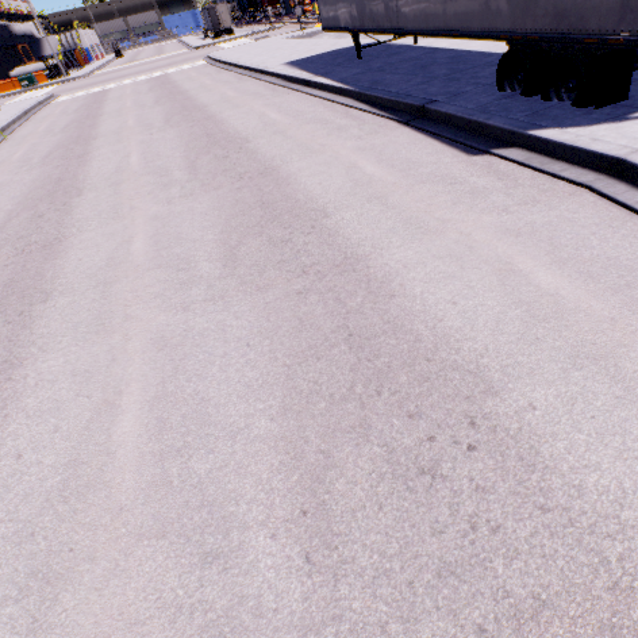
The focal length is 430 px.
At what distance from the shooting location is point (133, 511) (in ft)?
9.86

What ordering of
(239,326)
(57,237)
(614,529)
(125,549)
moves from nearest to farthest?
(614,529) → (125,549) → (239,326) → (57,237)

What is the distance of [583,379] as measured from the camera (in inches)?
113

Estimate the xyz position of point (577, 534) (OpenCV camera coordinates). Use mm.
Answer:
(1323, 1089, 2205)

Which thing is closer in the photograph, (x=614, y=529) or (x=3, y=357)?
(x=614, y=529)

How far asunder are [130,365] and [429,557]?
3.13m

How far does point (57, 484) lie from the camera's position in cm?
334

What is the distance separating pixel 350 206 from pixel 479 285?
8.48 feet

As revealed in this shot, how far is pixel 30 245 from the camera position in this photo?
7527mm

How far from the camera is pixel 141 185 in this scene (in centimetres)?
891

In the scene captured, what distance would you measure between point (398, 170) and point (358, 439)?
190 inches

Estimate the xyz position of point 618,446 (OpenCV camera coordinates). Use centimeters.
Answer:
(176, 74, 248)

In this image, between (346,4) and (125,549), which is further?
(346,4)

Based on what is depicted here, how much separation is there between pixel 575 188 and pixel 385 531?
453cm

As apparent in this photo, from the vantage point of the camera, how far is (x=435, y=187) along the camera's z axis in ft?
18.9

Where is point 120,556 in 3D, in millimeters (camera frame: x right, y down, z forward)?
(-1163, 1396, 2787)

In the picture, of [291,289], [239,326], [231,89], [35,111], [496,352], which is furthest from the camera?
[35,111]

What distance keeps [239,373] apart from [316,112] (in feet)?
29.7

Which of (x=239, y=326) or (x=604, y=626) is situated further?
(x=239, y=326)

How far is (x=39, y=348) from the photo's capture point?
192 inches

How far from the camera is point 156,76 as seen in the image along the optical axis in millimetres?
28901

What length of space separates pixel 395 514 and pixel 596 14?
682cm

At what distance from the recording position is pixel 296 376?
11.8ft
